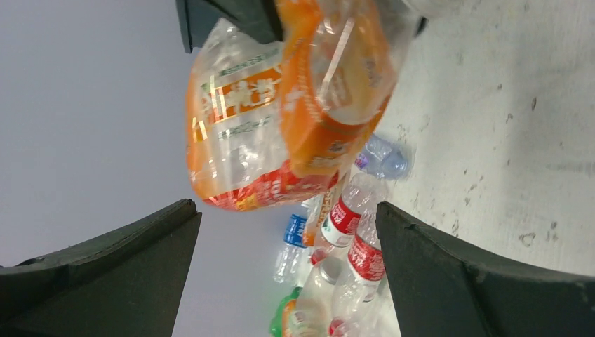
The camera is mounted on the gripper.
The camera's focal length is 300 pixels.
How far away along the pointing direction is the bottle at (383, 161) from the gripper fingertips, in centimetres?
24.0 centimetres.
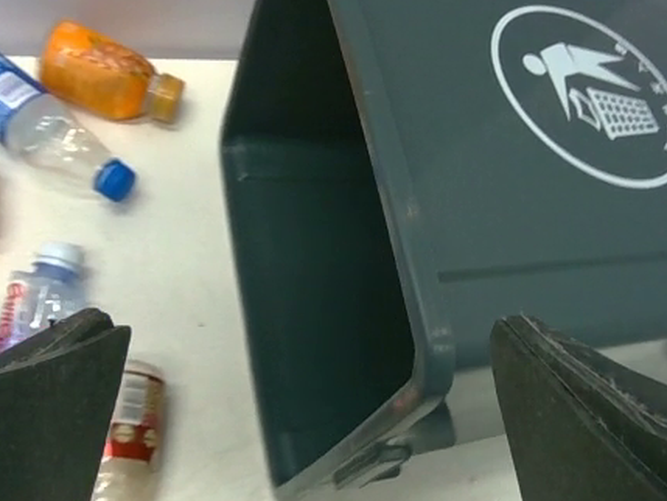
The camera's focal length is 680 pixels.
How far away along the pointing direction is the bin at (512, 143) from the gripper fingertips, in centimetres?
16.3 centimetres.
